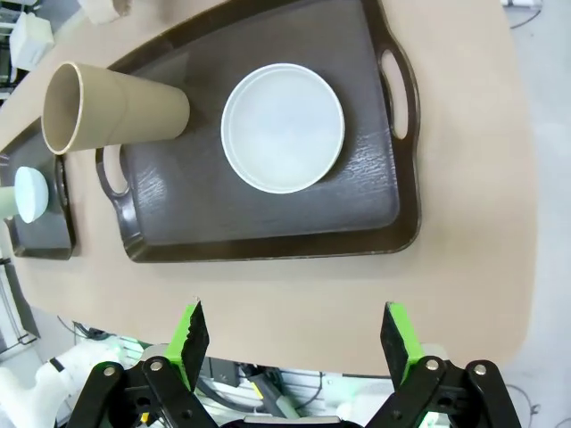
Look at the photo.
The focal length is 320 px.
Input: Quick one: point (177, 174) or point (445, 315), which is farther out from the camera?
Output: That would be point (177, 174).
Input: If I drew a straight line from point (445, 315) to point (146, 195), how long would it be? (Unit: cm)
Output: It's about 40.3 centimeters.
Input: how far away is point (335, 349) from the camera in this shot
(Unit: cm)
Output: The camera is 36.5 centimeters from point (335, 349).
